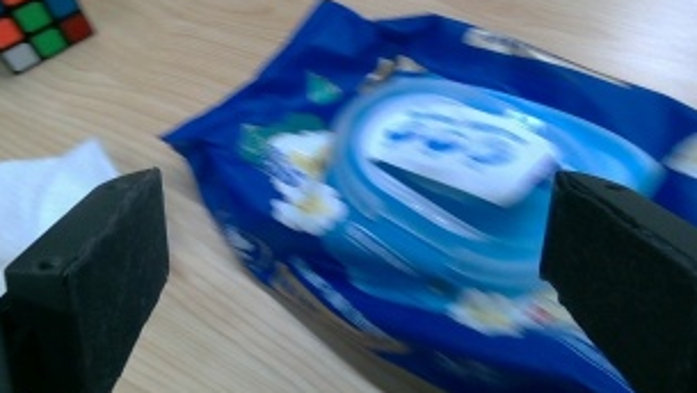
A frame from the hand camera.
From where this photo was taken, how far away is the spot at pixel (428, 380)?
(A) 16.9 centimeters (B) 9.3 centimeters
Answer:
(A) 16.9 centimeters
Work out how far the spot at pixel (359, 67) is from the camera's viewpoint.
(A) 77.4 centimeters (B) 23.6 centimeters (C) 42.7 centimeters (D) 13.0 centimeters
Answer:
(B) 23.6 centimeters
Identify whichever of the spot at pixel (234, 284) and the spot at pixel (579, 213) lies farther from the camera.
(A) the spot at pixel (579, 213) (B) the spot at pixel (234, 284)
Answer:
(B) the spot at pixel (234, 284)
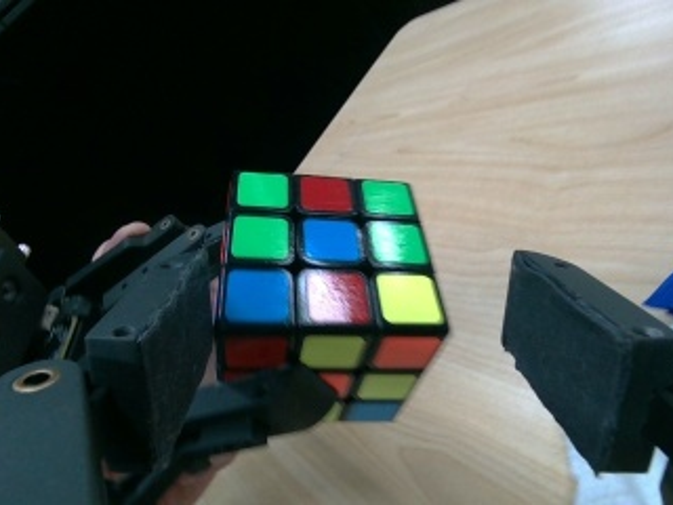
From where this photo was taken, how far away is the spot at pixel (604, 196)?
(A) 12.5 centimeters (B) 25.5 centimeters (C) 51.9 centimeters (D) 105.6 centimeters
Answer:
(B) 25.5 centimeters
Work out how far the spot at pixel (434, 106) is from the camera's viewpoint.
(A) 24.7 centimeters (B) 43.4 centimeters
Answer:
(B) 43.4 centimeters
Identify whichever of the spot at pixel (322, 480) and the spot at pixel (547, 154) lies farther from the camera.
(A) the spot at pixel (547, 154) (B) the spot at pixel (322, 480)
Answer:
(A) the spot at pixel (547, 154)
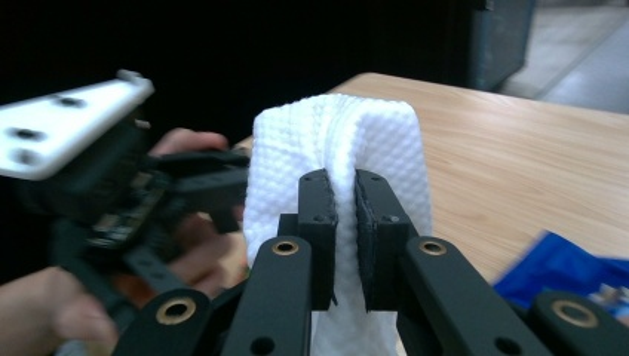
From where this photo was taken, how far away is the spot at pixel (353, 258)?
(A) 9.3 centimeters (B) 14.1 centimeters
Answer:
(A) 9.3 centimeters
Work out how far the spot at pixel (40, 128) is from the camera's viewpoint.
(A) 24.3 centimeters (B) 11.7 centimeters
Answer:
(B) 11.7 centimeters
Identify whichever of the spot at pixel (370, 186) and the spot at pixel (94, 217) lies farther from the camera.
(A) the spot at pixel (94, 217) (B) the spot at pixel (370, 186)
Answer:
(A) the spot at pixel (94, 217)
